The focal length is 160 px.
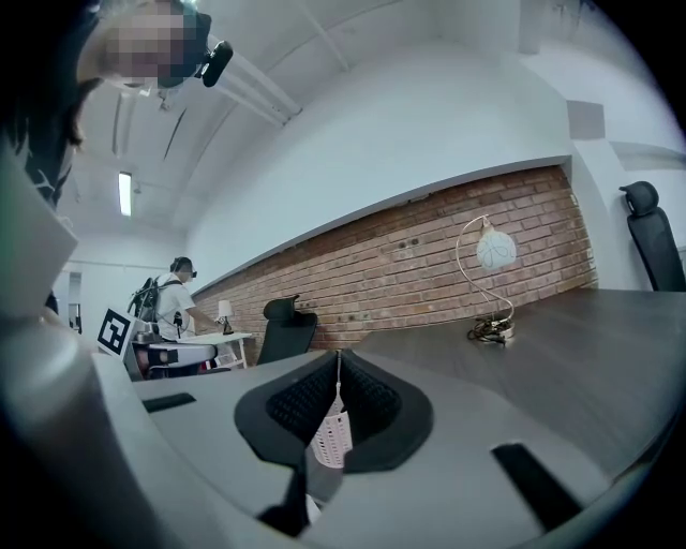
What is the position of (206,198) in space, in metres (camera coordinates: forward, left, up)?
(2.341, 2.535, 1.367)

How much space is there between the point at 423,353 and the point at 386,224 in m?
0.71

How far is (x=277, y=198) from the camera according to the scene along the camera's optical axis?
4.017 ft

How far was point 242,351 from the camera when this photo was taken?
1.32 m

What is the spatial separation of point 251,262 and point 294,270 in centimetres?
49.9

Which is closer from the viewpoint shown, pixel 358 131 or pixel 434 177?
pixel 434 177

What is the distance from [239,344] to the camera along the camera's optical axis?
134.4 centimetres

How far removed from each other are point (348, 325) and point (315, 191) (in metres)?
0.91

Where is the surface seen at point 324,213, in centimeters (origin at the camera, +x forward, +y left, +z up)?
(97.5, 11.2, 36.4)

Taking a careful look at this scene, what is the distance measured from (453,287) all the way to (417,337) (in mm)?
326

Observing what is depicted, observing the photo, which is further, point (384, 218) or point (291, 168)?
point (291, 168)

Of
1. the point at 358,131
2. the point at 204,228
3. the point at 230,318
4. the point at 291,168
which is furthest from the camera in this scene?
the point at 204,228

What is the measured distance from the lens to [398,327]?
842 mm

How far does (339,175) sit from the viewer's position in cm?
93.7

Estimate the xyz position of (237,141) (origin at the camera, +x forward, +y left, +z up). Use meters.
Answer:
(1.585, 1.405, 1.760)

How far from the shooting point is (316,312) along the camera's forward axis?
1.12 meters

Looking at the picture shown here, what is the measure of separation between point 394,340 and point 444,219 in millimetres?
666

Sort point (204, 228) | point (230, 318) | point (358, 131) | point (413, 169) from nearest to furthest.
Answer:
point (413, 169)
point (358, 131)
point (230, 318)
point (204, 228)

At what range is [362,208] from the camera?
33.48 inches

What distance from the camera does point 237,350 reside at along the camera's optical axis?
1358 mm

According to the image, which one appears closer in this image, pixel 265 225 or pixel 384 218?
pixel 384 218

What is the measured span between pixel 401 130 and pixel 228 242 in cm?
193.9

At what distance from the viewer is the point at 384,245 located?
914 millimetres
